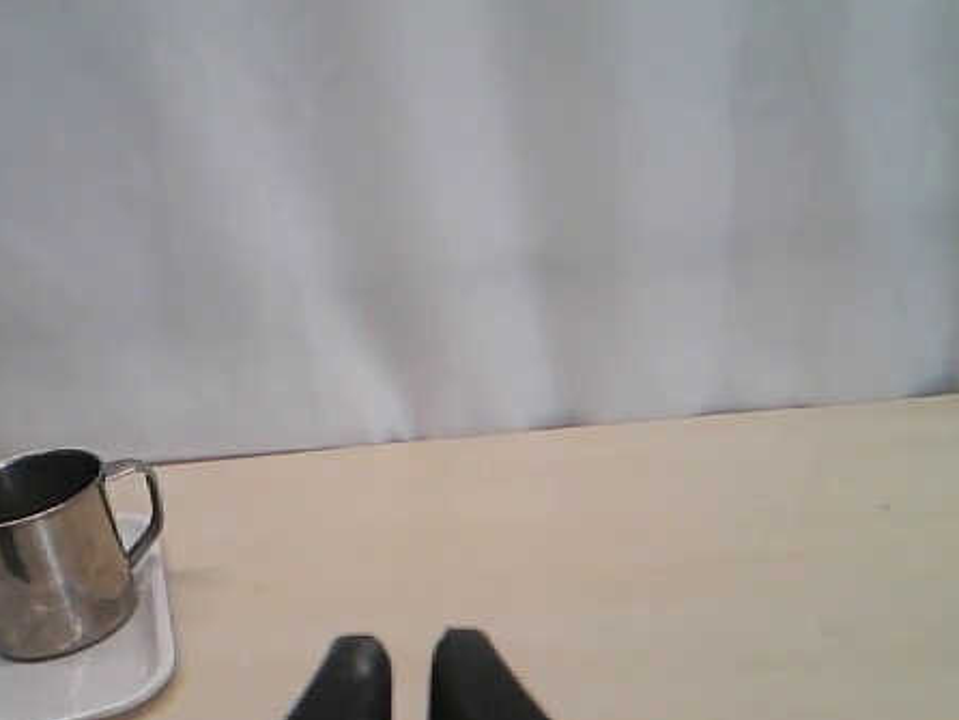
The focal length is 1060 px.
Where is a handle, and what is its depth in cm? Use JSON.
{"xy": [127, 467], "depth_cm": 63.3}
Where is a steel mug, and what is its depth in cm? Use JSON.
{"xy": [46, 566], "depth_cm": 53.6}
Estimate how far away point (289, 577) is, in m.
0.616
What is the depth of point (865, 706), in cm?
44.9
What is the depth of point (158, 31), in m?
0.661
